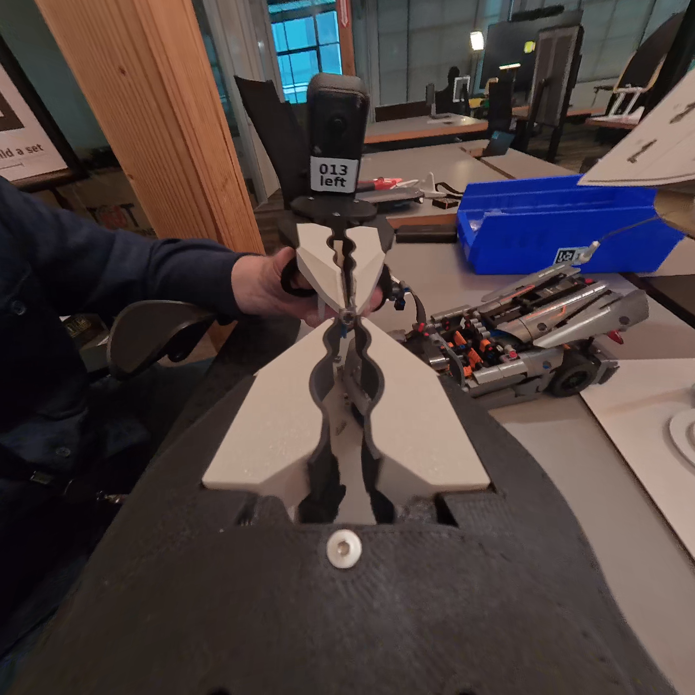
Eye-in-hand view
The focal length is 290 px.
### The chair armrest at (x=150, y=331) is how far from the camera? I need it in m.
0.312

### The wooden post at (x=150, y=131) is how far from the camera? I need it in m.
0.532

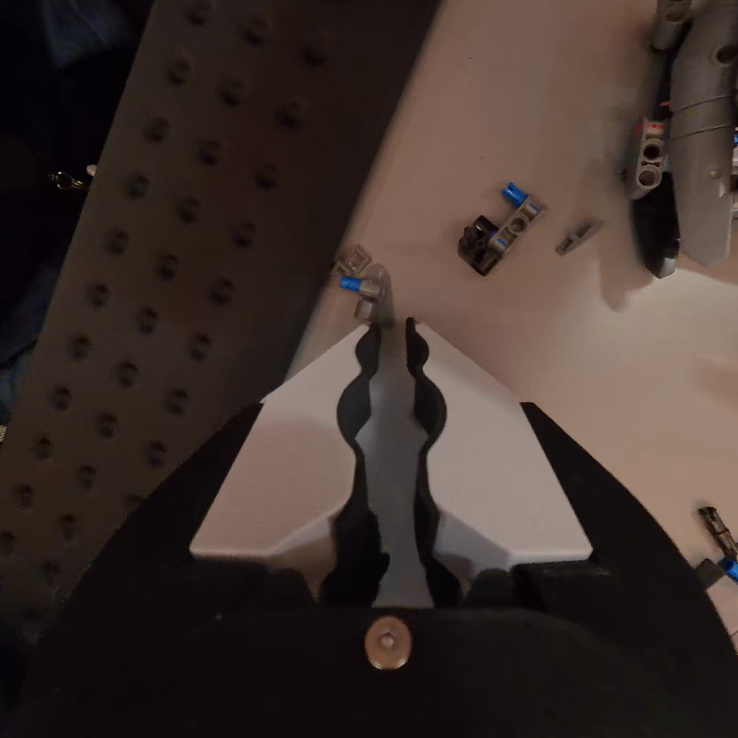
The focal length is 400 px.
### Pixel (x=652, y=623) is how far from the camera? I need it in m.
0.053

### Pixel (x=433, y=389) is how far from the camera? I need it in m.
0.099

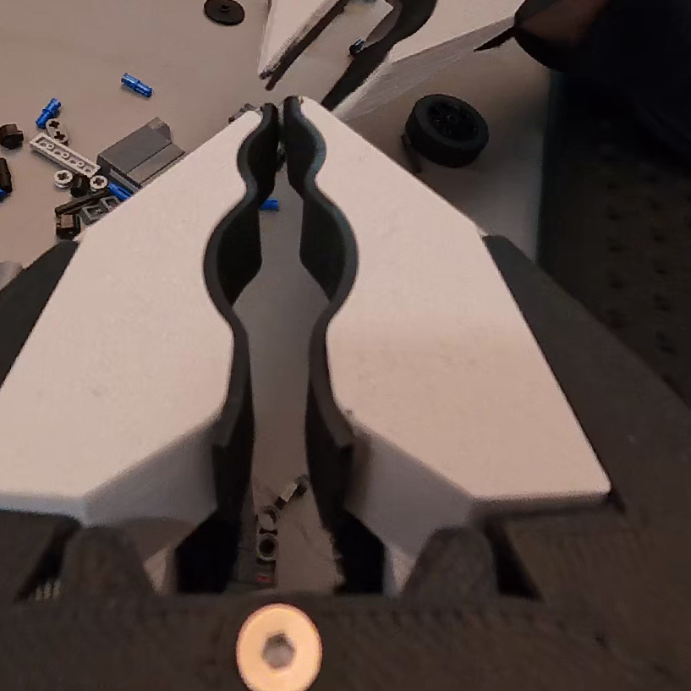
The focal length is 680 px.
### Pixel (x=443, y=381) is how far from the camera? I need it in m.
0.079

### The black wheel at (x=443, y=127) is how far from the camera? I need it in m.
0.345

